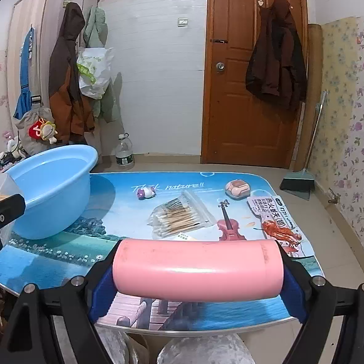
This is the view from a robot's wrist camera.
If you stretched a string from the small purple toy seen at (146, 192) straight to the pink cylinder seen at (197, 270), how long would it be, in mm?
288 mm.
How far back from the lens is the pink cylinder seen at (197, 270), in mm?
84 mm.
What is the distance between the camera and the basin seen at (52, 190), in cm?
20.8 cm.
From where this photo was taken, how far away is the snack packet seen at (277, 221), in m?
0.290 m.
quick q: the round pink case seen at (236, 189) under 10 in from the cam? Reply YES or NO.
NO.
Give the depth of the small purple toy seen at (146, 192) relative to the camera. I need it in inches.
14.2 in.
